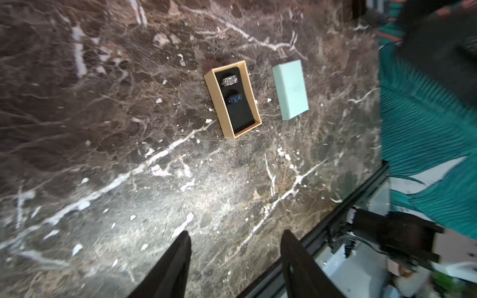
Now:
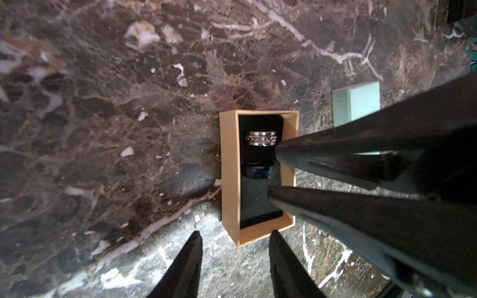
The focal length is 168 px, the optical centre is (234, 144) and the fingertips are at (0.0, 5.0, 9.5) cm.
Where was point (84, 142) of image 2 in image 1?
[138, 95]
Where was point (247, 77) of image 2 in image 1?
[217, 60]
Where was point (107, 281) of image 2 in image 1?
[154, 171]
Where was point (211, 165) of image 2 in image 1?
[202, 110]
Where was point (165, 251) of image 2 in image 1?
[182, 158]
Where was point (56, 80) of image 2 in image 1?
[124, 63]
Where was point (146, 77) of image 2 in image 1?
[165, 61]
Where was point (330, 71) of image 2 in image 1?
[269, 55]
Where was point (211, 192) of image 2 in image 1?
[204, 126]
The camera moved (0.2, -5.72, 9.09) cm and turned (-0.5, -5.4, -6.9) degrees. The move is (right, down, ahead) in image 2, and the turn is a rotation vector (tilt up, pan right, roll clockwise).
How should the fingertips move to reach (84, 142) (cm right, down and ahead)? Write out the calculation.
In image 1: (138, 95)
Lens distortion: small
Without the rotation = (138, 95) rotated by (0.5, 5.4, 6.9) degrees = (164, 86)
Parallax in x = 164 - 84 = 80 px
Pixels from centre = 164 - 234 = -70 px
Depth = (focal length * move right - pixels from centre * move ahead) / parallax = (168 * 0.2 - (-70) * 9.09) / 80 = (33.6 - (-636.3)) / 80 = 669.9 / 80 = 8.4 cm
Right of the camera = (x - centre x) * depth / focal length = (84 - 234) * 8.4 / 168 = -7.5 cm
Down from the camera = (y - centre y) * depth / focal length = (142 - 144) * 8.4 / 168 = -0.1 cm
From the fingertips = (right, down, depth) - fingertips = (-7.5, -0.1, 8.4) - (0.0, 5.0, 9.5) = (-7.5, -5.1, -1.1) cm
Between the fingers? no
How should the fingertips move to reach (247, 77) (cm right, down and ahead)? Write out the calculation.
In image 1: (217, 60)
Lens distortion: small, but non-square pixels can throw off triangulation
Estimated depth: about 11.9 cm
Right of the camera: about 1.0 cm
Down from the camera: about -4.5 cm
From the fingertips = (right, down, depth) - fingertips = (1.0, -4.5, 11.9) - (0.0, 5.0, 9.5) = (1.0, -9.5, 2.4) cm
Between the fingers? no
